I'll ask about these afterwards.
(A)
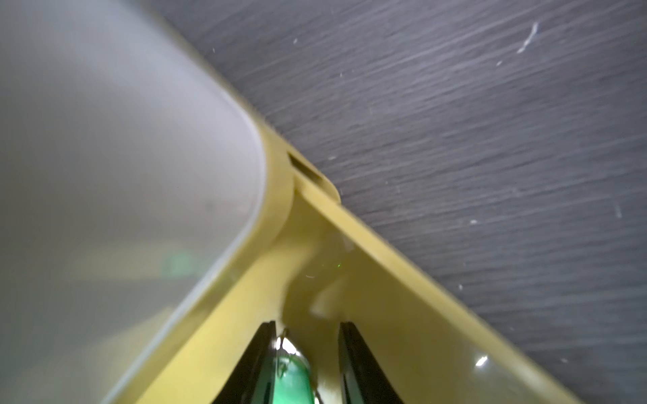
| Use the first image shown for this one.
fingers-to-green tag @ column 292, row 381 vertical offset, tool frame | down by 0.018 metres |
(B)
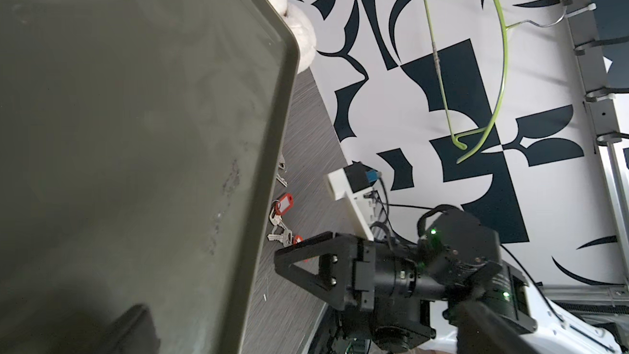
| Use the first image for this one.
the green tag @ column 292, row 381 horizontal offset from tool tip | left by 0.009 metres |
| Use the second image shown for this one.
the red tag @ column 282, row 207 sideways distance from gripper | left by 0.027 metres |
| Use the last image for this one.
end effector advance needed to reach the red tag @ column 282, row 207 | 0.341 metres |
